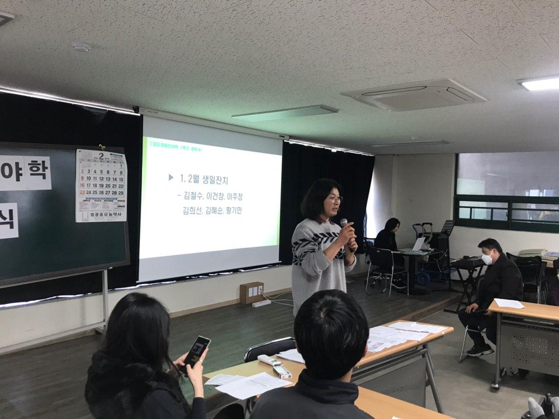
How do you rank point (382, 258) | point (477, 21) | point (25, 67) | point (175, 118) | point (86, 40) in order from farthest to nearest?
point (382, 258)
point (175, 118)
point (25, 67)
point (86, 40)
point (477, 21)

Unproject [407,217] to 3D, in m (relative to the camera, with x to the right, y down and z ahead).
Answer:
(2.67, 0.16, 8.69)

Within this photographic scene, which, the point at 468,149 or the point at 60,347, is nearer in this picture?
the point at 60,347

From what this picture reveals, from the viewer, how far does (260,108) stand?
14.4 feet

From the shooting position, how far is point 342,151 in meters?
7.93

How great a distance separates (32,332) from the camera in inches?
155

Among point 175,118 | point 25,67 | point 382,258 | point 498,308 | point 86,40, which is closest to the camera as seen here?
point 86,40

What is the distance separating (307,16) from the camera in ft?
6.82

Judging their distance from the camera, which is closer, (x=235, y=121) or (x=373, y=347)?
(x=373, y=347)

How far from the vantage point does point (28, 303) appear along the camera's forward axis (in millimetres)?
3949

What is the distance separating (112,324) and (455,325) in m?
5.04

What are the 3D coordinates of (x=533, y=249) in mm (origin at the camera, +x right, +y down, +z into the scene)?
(4339, 678, 7103)

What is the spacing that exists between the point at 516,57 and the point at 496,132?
9.98 ft

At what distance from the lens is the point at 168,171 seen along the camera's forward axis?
4.89m

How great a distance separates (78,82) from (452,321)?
5.23 m

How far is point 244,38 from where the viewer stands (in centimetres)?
241

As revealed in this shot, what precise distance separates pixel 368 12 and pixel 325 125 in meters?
3.30

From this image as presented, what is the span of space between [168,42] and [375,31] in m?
1.21

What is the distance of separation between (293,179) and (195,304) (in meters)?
2.62

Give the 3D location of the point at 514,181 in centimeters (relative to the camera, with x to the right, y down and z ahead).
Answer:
(423, -50, 747)

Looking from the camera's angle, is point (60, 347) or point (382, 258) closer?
point (60, 347)

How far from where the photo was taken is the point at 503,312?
3.57m

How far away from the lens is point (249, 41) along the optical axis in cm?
245
